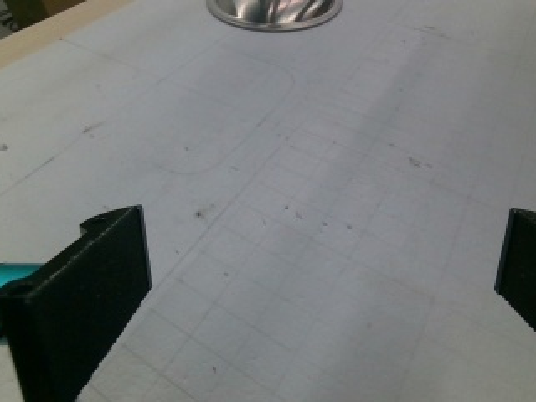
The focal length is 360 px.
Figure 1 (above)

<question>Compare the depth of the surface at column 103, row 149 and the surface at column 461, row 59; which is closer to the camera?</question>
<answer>The surface at column 103, row 149.</answer>
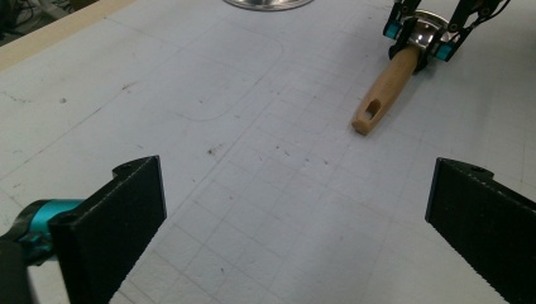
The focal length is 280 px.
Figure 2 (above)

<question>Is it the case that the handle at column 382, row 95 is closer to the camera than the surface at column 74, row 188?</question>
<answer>No.</answer>
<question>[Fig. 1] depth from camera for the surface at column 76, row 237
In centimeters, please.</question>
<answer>About 21.3 centimetres.</answer>
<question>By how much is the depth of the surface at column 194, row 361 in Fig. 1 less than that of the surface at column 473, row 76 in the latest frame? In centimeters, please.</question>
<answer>10.5 centimetres.</answer>
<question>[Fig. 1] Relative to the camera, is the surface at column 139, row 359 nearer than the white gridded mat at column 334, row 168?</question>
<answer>Yes.</answer>
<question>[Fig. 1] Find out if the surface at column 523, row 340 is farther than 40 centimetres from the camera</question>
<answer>No.</answer>
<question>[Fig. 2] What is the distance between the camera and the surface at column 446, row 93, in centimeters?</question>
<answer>About 25.9 centimetres.</answer>
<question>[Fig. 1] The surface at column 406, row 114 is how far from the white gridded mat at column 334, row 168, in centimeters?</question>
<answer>About 8.5 centimetres.</answer>
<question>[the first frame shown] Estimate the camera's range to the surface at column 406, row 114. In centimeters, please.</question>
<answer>About 27.8 centimetres.</answer>
